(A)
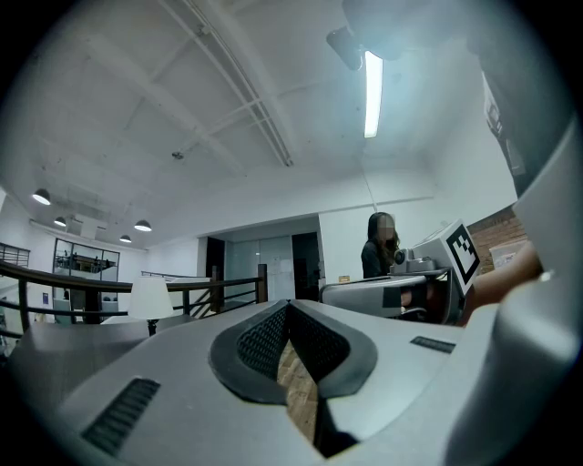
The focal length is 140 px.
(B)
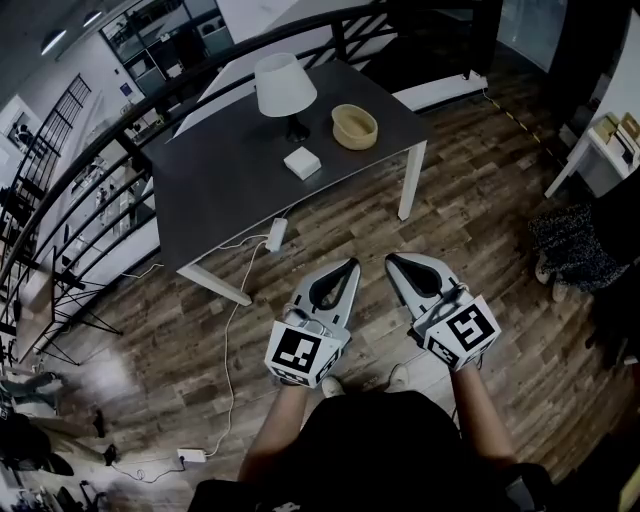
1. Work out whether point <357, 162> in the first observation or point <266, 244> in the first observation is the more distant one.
point <266, 244> in the first observation
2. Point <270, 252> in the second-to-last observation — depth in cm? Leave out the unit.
481
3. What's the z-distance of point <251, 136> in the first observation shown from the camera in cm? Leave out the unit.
232
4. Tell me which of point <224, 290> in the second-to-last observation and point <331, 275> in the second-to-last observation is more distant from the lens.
point <224, 290> in the second-to-last observation
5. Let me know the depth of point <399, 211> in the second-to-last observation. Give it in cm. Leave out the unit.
207
